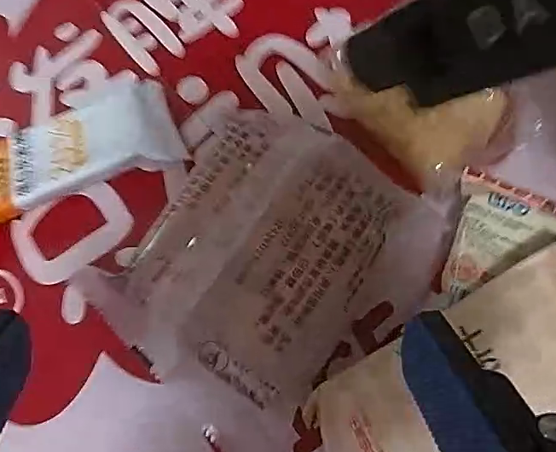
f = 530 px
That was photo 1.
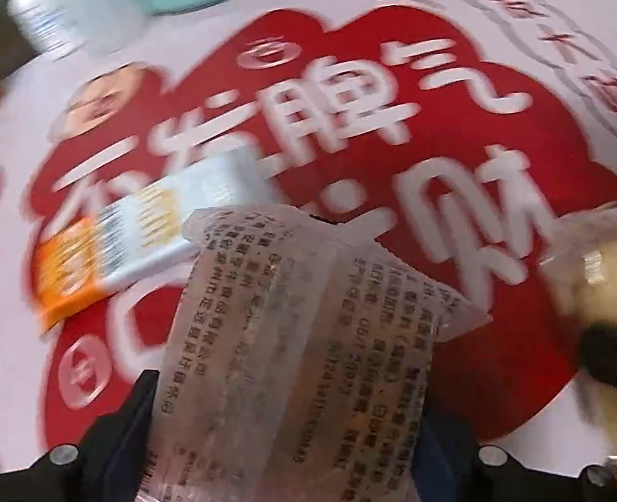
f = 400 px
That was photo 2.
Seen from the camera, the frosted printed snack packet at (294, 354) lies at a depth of 9.2 cm.
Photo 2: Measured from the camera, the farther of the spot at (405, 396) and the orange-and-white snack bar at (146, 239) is the orange-and-white snack bar at (146, 239).
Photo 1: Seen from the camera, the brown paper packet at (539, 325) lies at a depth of 16.7 cm.
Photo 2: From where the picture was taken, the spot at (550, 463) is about 11.5 cm away.
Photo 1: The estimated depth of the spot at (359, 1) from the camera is 27.3 cm.
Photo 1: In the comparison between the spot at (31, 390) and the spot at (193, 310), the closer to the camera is the spot at (193, 310).
